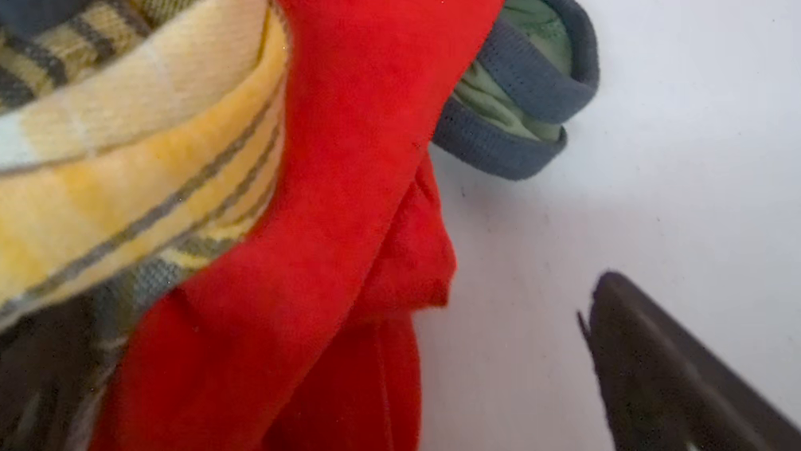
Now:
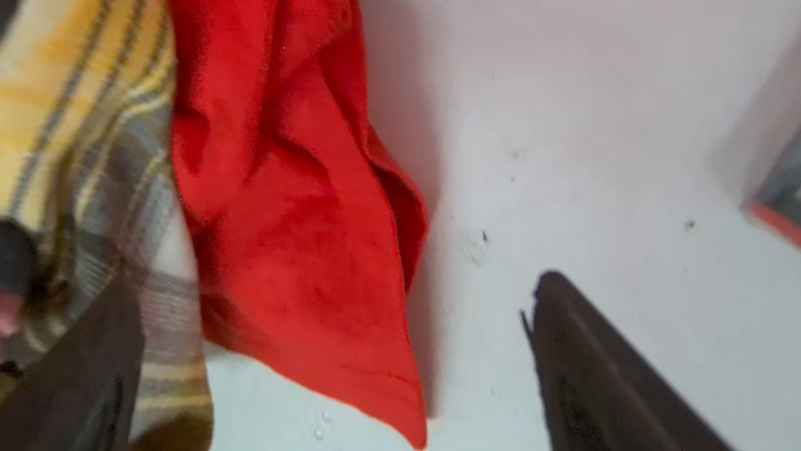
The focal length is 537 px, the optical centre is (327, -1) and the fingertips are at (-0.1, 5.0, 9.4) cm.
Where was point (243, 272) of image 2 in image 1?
out of view
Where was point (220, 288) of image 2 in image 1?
out of view
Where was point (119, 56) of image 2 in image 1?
[222, 203]
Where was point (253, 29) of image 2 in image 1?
[354, 238]
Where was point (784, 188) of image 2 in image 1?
out of view
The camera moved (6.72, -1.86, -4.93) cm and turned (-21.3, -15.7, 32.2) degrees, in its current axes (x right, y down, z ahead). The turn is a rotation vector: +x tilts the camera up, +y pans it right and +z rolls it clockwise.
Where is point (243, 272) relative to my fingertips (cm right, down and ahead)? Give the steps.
Match in image 1: out of view, so can't triangulate
Depth by eye ~ 16.9 cm
Right of the camera ~ -2.6 cm
Down from the camera ~ 8.0 cm
From the fingertips = (right, down, depth) - fingertips = (-2.6, 8.0, 16.9) - (-0.1, 5.0, 9.4) = (-2.5, 3.0, 7.5) cm
Between the fingers? no
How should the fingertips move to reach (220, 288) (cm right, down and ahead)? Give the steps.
Match in image 1: out of view, so can't triangulate
Depth by eye ~ 17.3 cm
Right of the camera ~ -3.4 cm
Down from the camera ~ 8.7 cm
From the fingertips = (right, down, depth) - fingertips = (-3.4, 8.7, 17.3) - (-0.1, 5.0, 9.4) = (-3.3, 3.7, 7.9) cm
Between the fingers? no
